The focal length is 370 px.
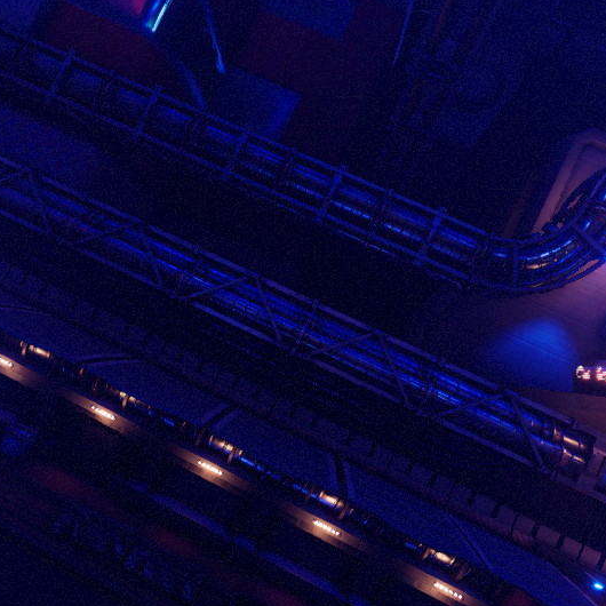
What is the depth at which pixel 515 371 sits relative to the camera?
76.2ft

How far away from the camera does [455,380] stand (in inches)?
562

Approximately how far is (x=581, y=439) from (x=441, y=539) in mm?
7915

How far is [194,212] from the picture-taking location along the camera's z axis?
28212 mm

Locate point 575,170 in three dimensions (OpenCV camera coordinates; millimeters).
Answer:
(17626, -8436, 24781)

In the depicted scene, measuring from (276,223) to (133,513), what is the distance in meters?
20.6

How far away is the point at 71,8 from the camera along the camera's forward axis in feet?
71.6

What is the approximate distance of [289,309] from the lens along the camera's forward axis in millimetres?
14620

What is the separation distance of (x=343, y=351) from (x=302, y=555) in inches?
347

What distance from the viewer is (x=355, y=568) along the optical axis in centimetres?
1380

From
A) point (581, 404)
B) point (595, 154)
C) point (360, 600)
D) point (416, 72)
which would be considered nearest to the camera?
point (360, 600)

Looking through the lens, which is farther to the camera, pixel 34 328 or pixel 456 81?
pixel 456 81

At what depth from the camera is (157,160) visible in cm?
2576

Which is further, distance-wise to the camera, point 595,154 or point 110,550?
point 595,154

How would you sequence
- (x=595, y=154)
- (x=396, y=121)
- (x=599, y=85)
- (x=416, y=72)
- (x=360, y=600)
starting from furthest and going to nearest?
1. (x=599, y=85)
2. (x=595, y=154)
3. (x=396, y=121)
4. (x=416, y=72)
5. (x=360, y=600)

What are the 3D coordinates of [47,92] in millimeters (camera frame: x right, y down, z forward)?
(-12881, -10534, 18813)

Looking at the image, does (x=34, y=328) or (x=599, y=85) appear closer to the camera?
(x=34, y=328)

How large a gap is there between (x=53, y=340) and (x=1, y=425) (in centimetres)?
706

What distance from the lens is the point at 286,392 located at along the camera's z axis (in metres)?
18.5

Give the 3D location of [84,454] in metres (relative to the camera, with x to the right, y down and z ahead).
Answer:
(-9.46, 6.57, 15.15)

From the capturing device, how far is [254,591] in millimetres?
12722

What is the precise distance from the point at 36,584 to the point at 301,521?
865cm

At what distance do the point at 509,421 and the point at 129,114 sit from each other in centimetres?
2243
